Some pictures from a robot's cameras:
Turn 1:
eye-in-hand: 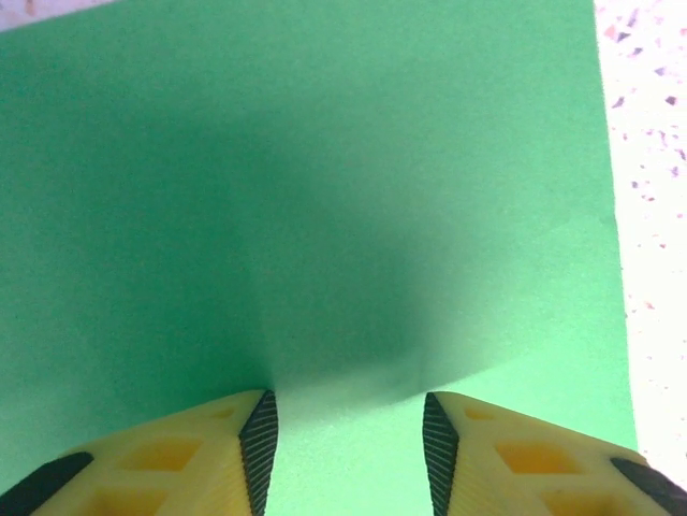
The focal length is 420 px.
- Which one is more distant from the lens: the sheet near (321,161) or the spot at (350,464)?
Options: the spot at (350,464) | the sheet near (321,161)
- the spot at (350,464)
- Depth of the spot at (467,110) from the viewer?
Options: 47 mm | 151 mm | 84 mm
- 84 mm
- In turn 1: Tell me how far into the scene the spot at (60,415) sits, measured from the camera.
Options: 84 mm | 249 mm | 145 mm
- 84 mm
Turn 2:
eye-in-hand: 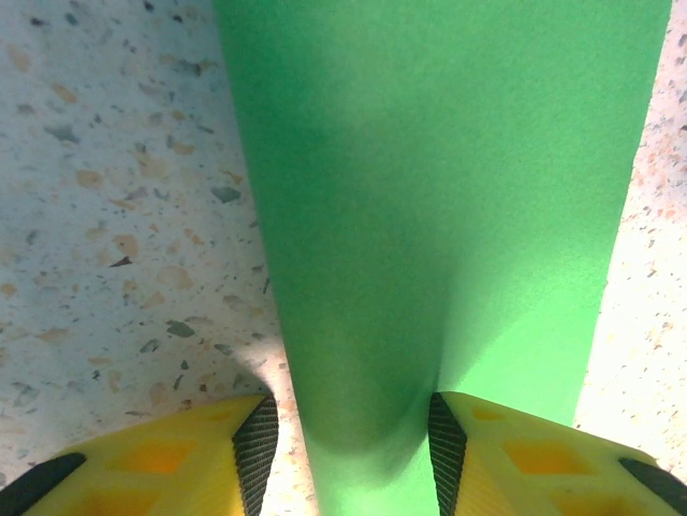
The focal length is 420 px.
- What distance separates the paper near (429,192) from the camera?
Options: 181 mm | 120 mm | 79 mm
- 79 mm
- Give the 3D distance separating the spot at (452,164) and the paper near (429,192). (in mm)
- 7 mm.
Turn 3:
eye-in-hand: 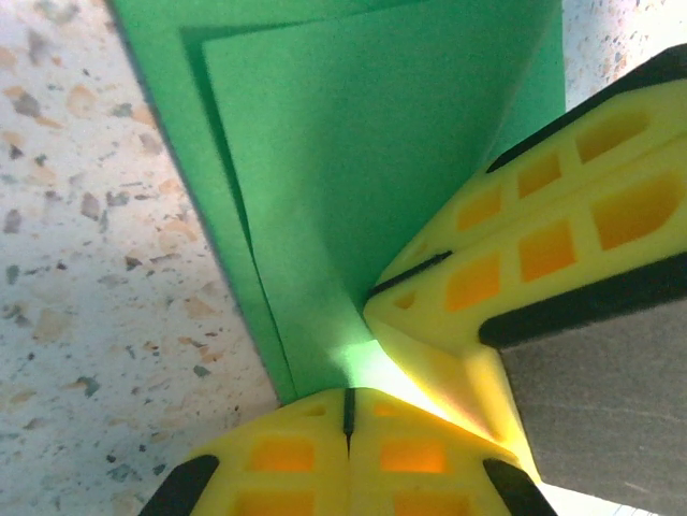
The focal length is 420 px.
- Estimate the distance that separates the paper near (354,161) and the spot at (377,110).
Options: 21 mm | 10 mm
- 10 mm
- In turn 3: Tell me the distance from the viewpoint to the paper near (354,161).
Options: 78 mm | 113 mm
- 78 mm
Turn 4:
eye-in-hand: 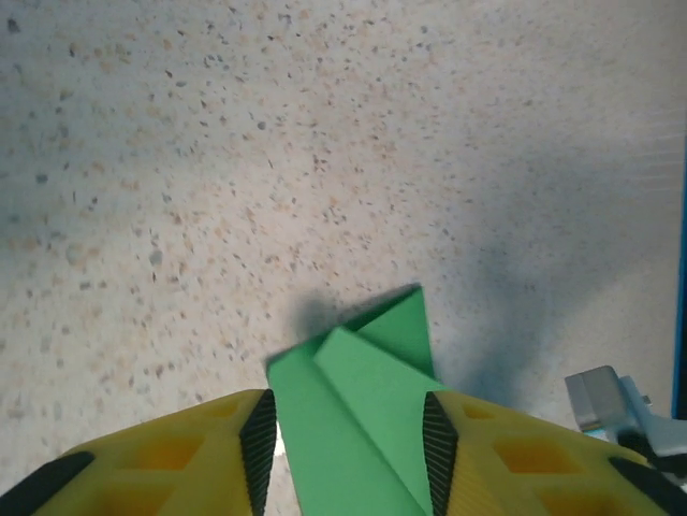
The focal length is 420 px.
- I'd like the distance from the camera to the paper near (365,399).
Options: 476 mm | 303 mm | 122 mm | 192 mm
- 192 mm
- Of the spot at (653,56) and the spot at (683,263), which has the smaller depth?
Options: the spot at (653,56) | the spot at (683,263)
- the spot at (653,56)
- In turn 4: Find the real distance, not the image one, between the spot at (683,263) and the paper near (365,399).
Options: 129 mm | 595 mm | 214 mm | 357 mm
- 595 mm
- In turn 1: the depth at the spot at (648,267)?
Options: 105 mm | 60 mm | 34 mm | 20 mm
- 105 mm
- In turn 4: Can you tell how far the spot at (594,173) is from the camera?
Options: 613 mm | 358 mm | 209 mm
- 358 mm
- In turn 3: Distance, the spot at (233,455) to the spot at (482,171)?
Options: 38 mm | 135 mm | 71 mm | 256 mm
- 71 mm
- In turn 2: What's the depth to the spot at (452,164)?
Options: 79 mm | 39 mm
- 79 mm
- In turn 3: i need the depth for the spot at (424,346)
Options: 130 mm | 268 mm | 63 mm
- 63 mm
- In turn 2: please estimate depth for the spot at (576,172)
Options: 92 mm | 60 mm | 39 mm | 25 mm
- 92 mm
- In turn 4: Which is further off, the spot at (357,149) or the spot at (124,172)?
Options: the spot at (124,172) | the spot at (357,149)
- the spot at (357,149)
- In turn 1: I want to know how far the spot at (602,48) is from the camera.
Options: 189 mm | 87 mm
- 87 mm
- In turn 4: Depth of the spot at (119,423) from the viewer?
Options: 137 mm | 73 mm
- 137 mm
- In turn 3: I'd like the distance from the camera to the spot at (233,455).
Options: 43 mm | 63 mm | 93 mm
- 63 mm
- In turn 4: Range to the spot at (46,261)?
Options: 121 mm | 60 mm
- 121 mm
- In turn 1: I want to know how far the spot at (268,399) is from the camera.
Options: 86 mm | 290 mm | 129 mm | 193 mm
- 86 mm
